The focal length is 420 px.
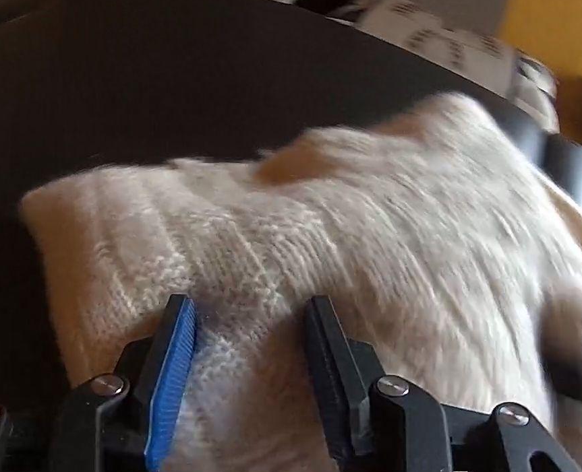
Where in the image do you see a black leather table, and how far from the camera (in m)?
(1, 131), 0.247 m

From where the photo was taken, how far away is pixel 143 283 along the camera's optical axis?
4.12 inches

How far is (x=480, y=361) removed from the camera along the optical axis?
0.342ft

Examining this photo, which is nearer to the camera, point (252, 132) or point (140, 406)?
point (140, 406)

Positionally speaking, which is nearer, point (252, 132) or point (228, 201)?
point (228, 201)

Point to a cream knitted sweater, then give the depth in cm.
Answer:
(359,225), 12.4 cm

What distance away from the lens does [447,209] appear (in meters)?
0.14

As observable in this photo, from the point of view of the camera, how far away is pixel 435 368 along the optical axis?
10.3cm

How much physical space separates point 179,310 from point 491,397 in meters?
0.09

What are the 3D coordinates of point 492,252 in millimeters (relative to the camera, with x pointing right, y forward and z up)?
(68, 129, -7)

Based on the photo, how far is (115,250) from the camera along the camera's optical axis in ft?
0.36

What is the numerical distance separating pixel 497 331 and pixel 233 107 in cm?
25.1

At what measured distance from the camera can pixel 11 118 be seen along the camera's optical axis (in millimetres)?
259

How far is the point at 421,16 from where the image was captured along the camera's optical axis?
29.13 inches

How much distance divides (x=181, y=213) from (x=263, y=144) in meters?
0.17

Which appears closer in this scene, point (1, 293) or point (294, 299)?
point (294, 299)

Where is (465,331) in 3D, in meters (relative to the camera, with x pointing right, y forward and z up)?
(0.050, 0.109, -0.028)

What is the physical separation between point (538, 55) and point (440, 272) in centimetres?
98.3

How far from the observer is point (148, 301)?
10.3 cm
